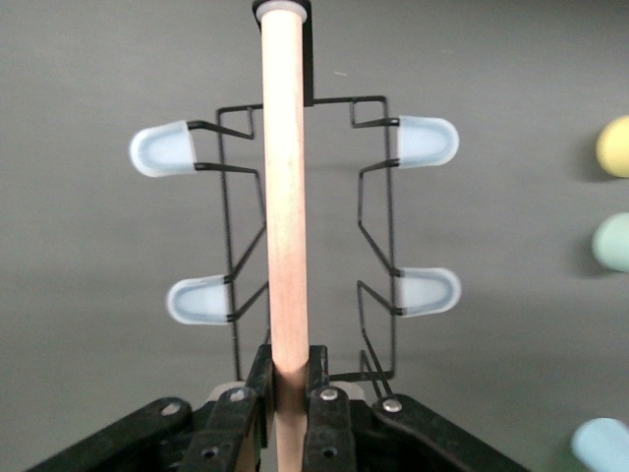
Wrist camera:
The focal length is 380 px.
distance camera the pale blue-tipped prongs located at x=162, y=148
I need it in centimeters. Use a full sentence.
The camera is separated from the pale blue-tipped prongs located at x=162, y=148 by 15.1 centimeters.
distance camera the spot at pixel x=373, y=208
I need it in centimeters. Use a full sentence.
The camera is separated from the spot at pixel x=373, y=208 by 48.2 centimeters.
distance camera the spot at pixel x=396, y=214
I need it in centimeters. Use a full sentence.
The camera is separated from the spot at pixel x=396, y=214 by 48.3 centimeters.
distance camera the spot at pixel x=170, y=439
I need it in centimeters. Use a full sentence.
The camera is separated from the spot at pixel x=170, y=439 by 10.5 centimeters.
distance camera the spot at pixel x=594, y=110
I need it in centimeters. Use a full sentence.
The camera is separated from the spot at pixel x=594, y=110 by 46.6 centimeters.
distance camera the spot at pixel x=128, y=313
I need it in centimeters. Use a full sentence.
The camera is separated from the spot at pixel x=128, y=313 by 49.6 centimeters.
